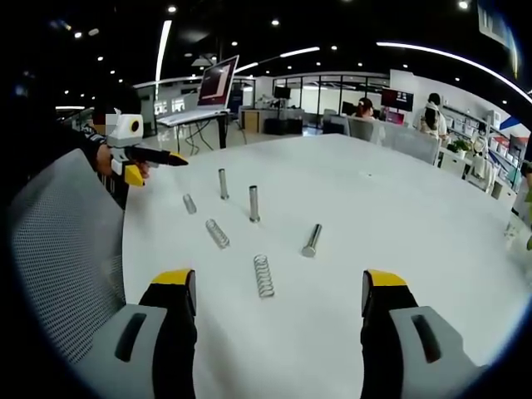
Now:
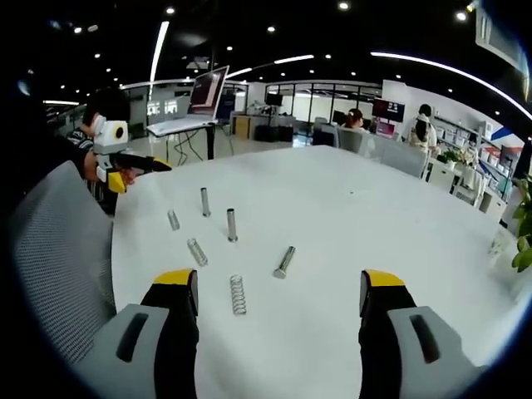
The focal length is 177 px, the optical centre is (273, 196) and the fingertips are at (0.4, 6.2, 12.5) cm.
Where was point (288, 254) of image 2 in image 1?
[316, 231]
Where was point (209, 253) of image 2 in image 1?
[230, 234]
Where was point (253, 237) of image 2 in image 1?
[276, 216]
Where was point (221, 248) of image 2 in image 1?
[243, 229]
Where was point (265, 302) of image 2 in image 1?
[294, 283]
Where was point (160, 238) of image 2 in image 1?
[176, 223]
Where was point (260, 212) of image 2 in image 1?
[281, 193]
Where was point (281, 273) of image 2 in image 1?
[310, 251]
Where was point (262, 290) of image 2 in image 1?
[290, 270]
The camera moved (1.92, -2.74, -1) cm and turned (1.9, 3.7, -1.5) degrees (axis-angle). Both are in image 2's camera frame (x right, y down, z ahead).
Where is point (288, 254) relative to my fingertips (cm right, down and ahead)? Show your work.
In image 1: (316, 231)
Lens distortion: too large to triangulate
Depth by eye ≈ 26.3 cm
Right of the camera ≈ 2.4 cm
Down from the camera ≈ 8.9 cm
From the fingertips = (right, down, depth) - fingertips = (2.4, 8.9, 26.3) - (0.4, 6.2, 12.5) = (2.0, 2.7, 13.8) cm
Would the fingertips close on that exact spot? no
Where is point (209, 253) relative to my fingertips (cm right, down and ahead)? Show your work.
In image 1: (230, 234)
Lens distortion: too large to triangulate
Depth by eye ≈ 25.7 cm
Right of the camera ≈ -10.0 cm
Down from the camera ≈ 8.9 cm
From the fingertips = (right, down, depth) - fingertips = (-10.0, 8.9, 25.7) - (0.4, 6.2, 12.5) = (-10.4, 2.7, 13.2) cm
Would the fingertips close on that exact spot? no
